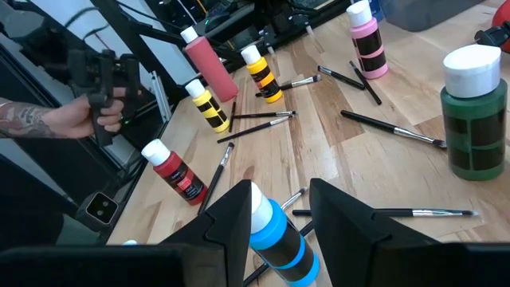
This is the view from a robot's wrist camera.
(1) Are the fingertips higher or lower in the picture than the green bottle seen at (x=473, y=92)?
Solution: In the picture, the fingertips appear lower than the green bottle seen at (x=473, y=92).
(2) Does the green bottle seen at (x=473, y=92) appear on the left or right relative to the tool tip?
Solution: Right, that's it.
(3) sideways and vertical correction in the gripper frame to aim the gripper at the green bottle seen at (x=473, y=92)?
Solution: Move 12.0 cm to the right and 3.0 cm up.
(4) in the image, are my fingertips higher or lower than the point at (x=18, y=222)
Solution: The fingertips are higher in the image.
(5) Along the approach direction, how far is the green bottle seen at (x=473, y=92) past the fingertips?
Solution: Around 6.2 cm to go.
